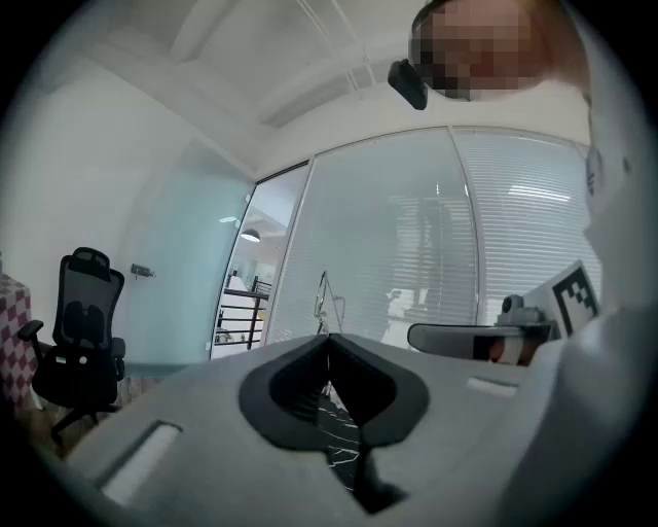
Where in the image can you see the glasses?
(327, 300)

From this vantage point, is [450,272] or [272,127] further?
[272,127]

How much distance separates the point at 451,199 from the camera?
63.1 centimetres

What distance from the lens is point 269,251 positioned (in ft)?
7.932

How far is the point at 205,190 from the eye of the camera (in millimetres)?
1261

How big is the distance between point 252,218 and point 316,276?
6.704ft

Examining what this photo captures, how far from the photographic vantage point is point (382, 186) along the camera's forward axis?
0.845m

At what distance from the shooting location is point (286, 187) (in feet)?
5.572

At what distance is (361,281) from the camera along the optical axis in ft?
2.490

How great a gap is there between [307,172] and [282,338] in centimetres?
130.5

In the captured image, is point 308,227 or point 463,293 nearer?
point 463,293

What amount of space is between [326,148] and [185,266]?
5.638 ft

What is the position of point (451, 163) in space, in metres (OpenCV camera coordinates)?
(0.706, -0.571, 0.662)

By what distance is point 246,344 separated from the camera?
206.1 centimetres

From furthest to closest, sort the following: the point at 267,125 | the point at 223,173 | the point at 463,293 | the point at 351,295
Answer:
the point at 267,125, the point at 223,173, the point at 351,295, the point at 463,293

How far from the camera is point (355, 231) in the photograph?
2.802 feet

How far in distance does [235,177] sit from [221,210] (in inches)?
17.52

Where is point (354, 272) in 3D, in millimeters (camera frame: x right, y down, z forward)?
(130, 51, 790)
